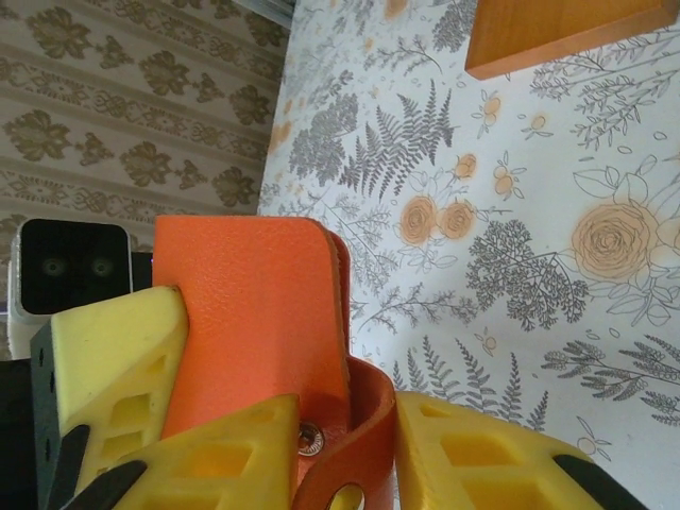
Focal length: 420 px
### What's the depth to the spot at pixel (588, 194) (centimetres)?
22.4 centimetres

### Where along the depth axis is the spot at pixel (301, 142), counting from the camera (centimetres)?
54.1 centimetres

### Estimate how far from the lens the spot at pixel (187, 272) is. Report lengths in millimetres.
109 millimetres

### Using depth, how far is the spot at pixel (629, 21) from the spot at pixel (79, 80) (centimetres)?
63.6 centimetres

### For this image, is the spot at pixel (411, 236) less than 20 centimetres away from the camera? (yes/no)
no

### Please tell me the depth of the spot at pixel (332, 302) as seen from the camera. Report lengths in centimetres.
8.5 centimetres

